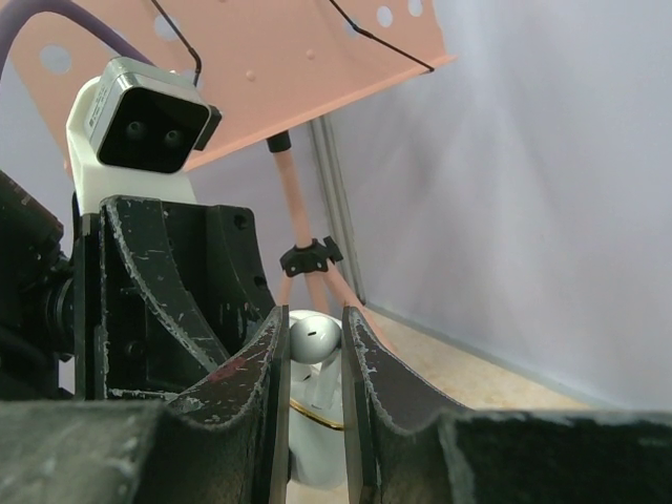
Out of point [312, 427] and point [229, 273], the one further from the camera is point [229, 273].
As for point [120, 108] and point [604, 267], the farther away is point [604, 267].
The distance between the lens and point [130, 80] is 7.1 inches.
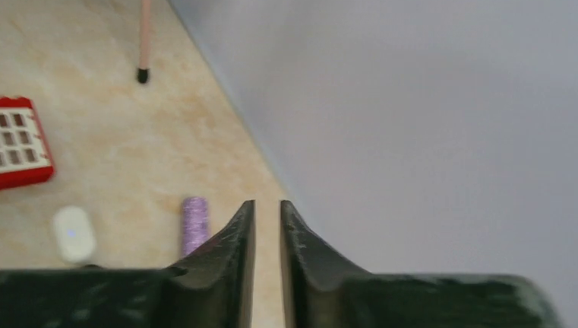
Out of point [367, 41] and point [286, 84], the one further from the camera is point [286, 84].
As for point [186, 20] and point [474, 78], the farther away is point [186, 20].
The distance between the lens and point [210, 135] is 24.1 inches.
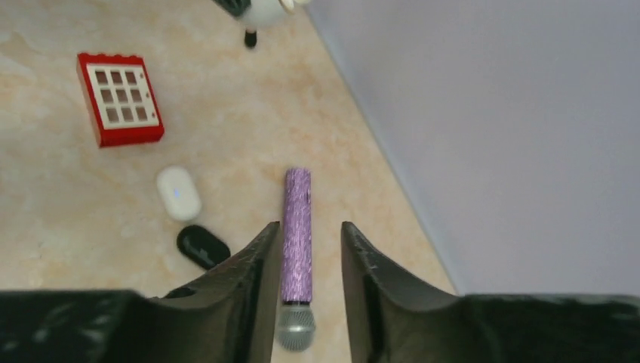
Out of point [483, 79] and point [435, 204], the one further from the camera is point [435, 204].
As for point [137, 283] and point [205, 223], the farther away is point [205, 223].
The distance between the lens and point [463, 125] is 22.4 inches.
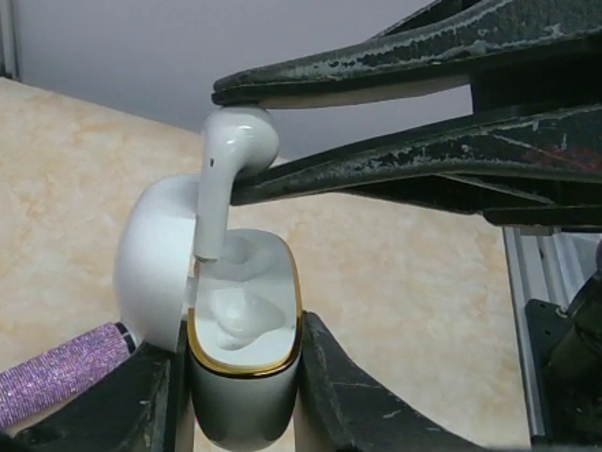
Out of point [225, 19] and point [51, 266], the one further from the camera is point [225, 19].
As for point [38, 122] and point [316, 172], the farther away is point [38, 122].
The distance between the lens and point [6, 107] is 29.1 inches.
